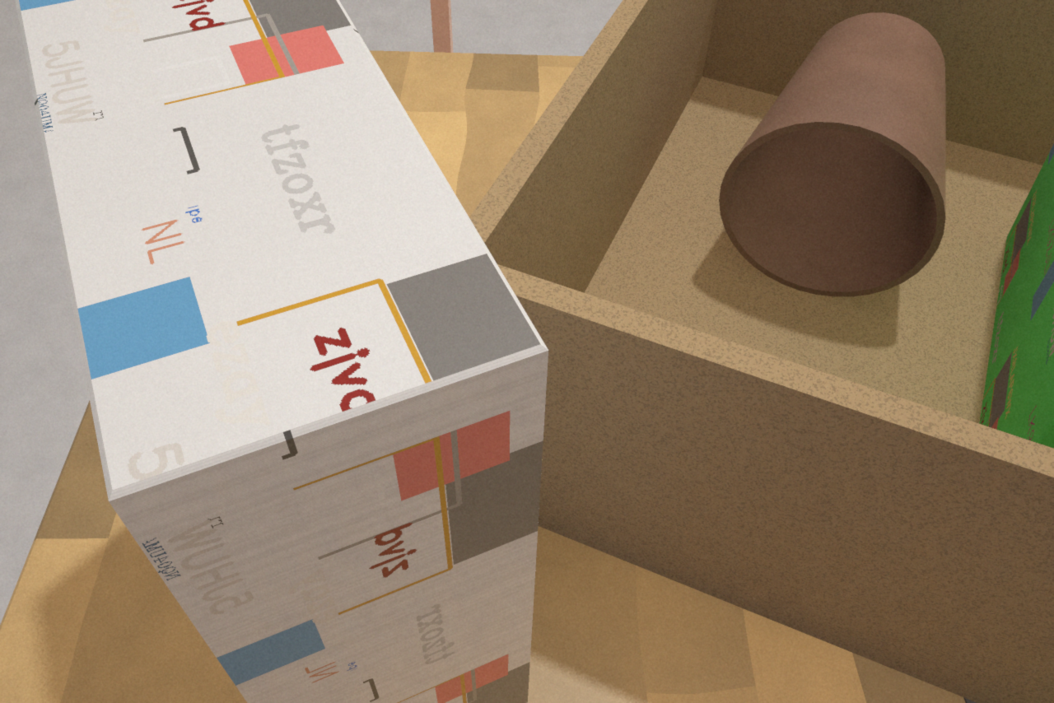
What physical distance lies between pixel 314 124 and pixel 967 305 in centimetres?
33.8

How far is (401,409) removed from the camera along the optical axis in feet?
0.38

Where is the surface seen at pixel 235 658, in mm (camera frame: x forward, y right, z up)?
(148, -48, -50)

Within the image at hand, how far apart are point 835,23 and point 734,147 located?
77mm

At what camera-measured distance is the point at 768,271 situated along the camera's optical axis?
1.313 ft

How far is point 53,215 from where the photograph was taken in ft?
5.36

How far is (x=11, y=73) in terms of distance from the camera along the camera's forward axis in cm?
190.2

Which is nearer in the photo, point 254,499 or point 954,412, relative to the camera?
point 254,499

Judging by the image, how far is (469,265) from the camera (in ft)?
0.42

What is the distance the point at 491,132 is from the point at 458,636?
339mm

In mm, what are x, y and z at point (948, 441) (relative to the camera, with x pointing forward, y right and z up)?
(211, 99, -21)

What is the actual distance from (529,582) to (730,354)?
0.08 metres

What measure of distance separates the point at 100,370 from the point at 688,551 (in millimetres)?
221

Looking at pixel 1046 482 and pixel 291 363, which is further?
pixel 1046 482

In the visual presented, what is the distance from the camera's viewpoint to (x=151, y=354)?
0.388 ft

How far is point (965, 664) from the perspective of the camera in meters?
0.28

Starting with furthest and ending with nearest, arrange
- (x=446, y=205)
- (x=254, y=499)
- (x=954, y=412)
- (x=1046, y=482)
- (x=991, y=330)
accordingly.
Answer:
(x=991, y=330) → (x=954, y=412) → (x=1046, y=482) → (x=446, y=205) → (x=254, y=499)

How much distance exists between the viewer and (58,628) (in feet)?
0.99

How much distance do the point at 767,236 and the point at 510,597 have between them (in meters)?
0.27

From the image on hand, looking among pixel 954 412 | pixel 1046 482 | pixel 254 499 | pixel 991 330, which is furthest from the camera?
pixel 991 330

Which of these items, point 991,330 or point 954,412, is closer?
point 954,412

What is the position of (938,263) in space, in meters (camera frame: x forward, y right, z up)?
(0.413, 0.189, 0.040)

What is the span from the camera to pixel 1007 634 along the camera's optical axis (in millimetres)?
257
